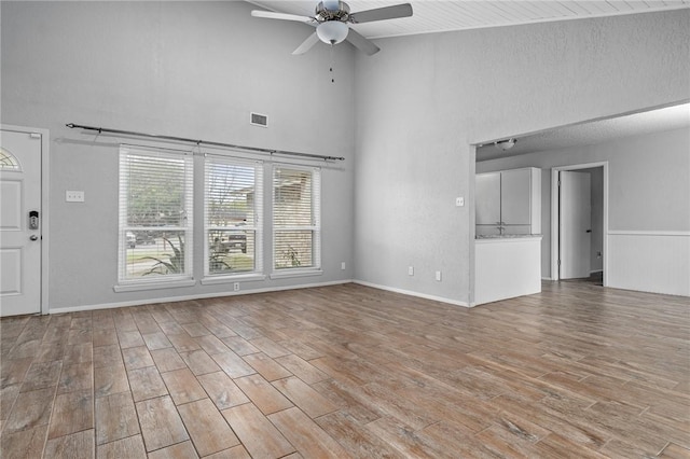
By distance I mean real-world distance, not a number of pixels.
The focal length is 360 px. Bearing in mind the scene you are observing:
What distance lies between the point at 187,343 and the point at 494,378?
8.30ft

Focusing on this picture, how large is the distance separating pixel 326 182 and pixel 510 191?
398 cm

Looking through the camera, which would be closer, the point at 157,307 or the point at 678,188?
the point at 157,307

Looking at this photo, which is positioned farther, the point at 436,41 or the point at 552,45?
the point at 436,41

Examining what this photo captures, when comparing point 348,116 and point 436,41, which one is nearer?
point 436,41

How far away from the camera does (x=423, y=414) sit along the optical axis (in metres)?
2.00

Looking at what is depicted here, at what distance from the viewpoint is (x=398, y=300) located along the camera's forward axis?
16.9 feet

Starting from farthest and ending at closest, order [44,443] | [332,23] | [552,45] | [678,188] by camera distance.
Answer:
[678,188] → [552,45] → [332,23] → [44,443]

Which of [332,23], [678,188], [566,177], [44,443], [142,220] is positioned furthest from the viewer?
[566,177]

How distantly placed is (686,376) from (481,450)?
196 cm

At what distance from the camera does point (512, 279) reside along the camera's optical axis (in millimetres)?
5367

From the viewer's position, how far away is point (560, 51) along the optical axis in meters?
3.85

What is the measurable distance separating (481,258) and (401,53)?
342cm

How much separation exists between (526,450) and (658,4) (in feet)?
12.1

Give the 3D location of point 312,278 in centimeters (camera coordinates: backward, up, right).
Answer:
(-621, -84, -57)

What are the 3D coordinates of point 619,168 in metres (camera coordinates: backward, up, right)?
(-6.50, 1.10, 4.94)

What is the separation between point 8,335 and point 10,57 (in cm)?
303

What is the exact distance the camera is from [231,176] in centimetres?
545

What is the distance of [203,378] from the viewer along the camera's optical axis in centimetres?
246

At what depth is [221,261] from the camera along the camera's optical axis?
213 inches

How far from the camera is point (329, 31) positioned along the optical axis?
3.32 meters

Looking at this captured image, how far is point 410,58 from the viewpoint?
558 centimetres

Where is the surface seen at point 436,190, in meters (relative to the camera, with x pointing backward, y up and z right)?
(-5.20, 0.57, 1.31)
